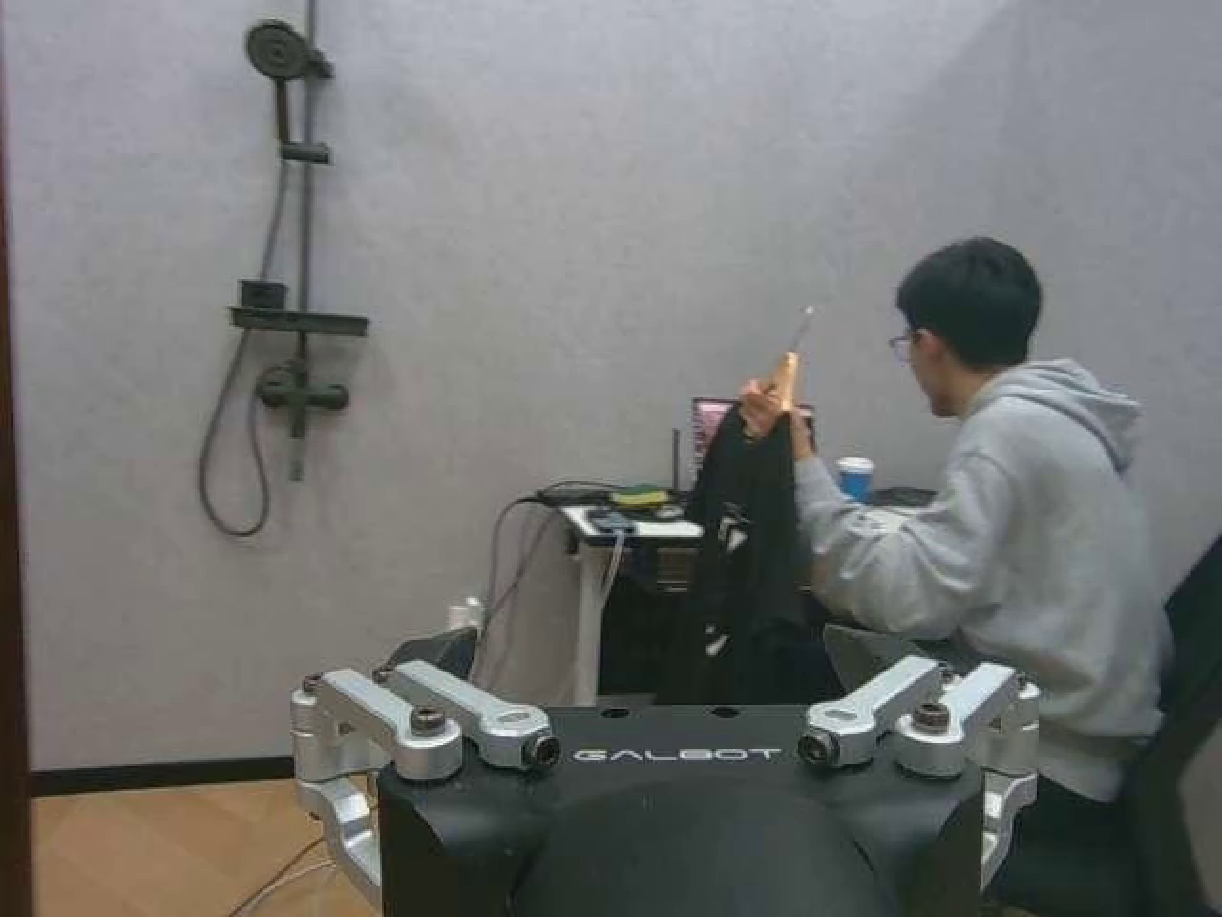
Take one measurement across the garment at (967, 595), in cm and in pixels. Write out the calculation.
Physical size ≈ 40.3 cm
Edges: (843, 613), (1151, 570)
Apparent size = √((1151 − 843)² + (613 − 570)²) = 311 px
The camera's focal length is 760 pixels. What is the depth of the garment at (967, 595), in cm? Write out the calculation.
Distance = focal length × physical size / apparent size = 760 × 40.3 / 311 = 98.5 cm
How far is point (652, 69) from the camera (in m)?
1.810
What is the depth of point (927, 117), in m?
2.014
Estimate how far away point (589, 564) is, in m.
1.658
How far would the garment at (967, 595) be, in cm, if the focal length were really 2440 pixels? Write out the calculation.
Distance = focal length × physical size / apparent size = 2440 × 40.3 / 311 = 316.2 cm
